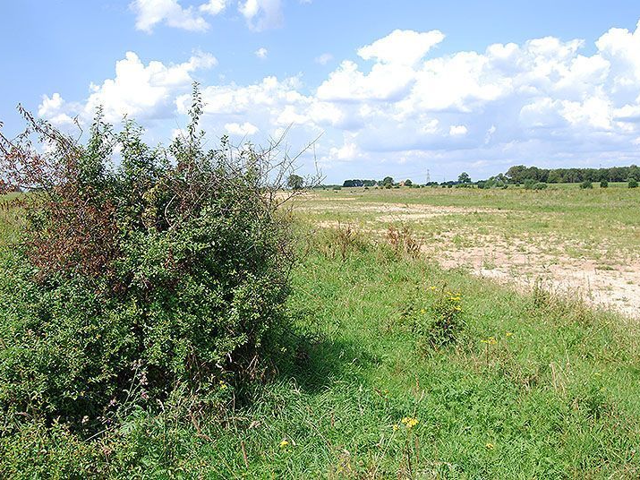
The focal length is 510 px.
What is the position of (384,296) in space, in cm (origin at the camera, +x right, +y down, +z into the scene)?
(104, 92, 815)

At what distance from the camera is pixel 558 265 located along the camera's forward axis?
13011mm

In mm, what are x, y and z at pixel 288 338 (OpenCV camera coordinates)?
(-308, 975, 5003)

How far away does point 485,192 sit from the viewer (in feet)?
192

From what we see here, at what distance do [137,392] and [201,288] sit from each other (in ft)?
2.88

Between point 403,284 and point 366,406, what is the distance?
16.0 feet

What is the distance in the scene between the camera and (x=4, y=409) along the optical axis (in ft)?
11.5

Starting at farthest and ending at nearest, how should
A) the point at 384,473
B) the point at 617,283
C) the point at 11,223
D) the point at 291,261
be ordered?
the point at 617,283, the point at 11,223, the point at 291,261, the point at 384,473

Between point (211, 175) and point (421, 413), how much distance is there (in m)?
2.67

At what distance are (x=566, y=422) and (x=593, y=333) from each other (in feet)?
9.32

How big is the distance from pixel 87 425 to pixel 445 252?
12.9 meters

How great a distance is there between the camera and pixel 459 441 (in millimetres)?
3886

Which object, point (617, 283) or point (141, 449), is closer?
point (141, 449)

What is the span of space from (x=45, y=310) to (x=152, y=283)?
0.78 meters

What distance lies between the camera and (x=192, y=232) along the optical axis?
3.93m

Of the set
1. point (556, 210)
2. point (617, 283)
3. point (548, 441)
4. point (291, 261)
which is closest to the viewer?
point (548, 441)

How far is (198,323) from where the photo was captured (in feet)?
12.9

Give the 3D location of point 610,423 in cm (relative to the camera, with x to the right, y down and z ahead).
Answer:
(232, 146, 398)

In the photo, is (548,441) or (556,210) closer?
(548,441)

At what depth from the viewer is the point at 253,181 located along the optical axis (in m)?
4.43

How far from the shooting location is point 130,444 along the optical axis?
322 centimetres

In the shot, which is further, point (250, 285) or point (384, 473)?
point (250, 285)

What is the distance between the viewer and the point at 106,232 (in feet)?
12.8
